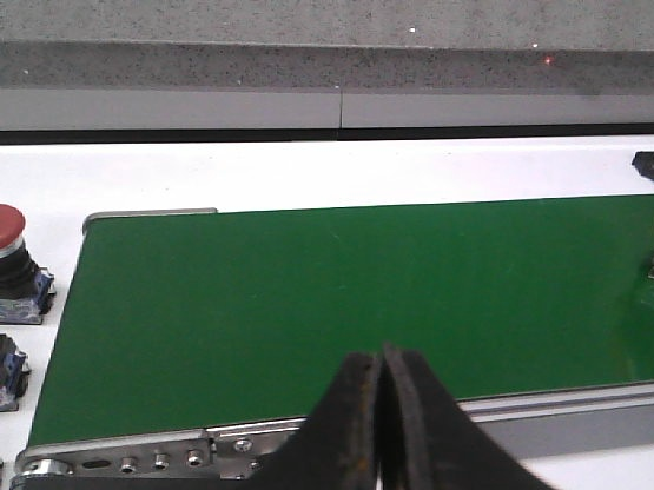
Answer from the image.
1. How far forward is the red button at 12,218, measured from the fingertips along where the gripper points? No need to be exact.
Looks like 0.24 meters.
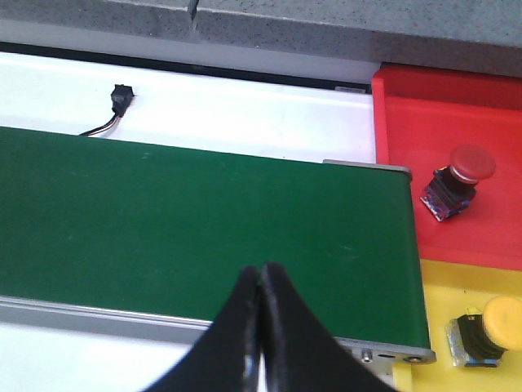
2. How far forward is the red tray at 428,110, measured from the fingertips along where the gripper points? No need to be exact.
Looks like 0.38 meters.
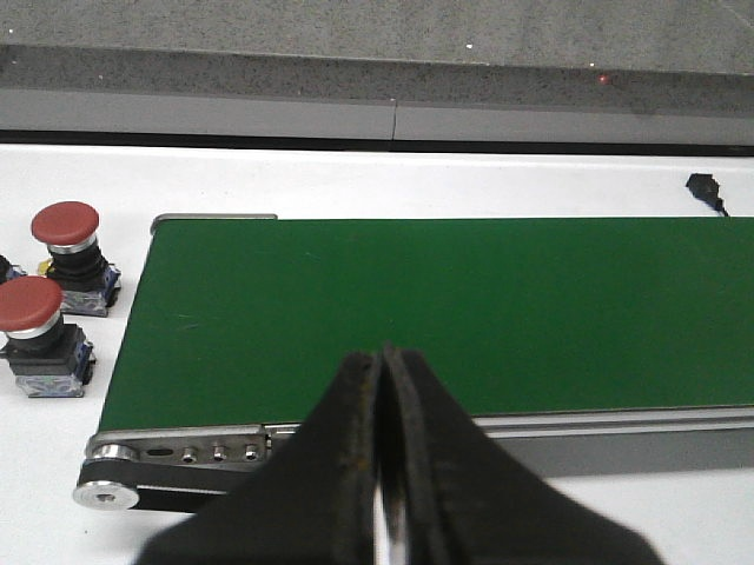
3. How far forward is the red button at 64,223, measured from the fingertips along where the gripper points? No need to be exact.
Looks like 0.25 meters.
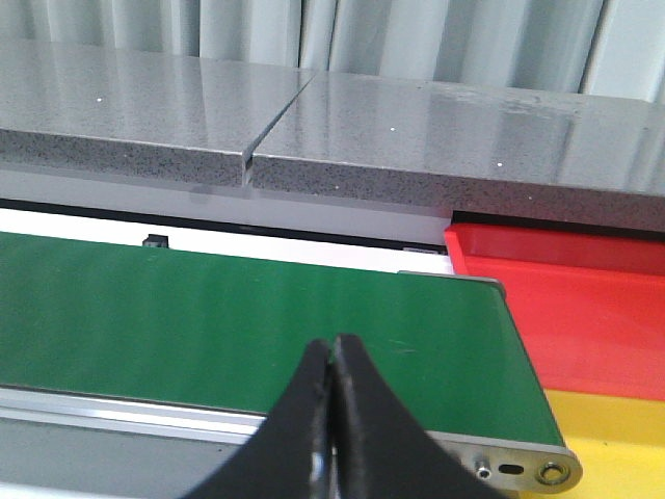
4. How far forward is the red tray at 585,293, measured from the fingertips along where the gripper points? No need to be exact.
Looks like 0.34 meters.
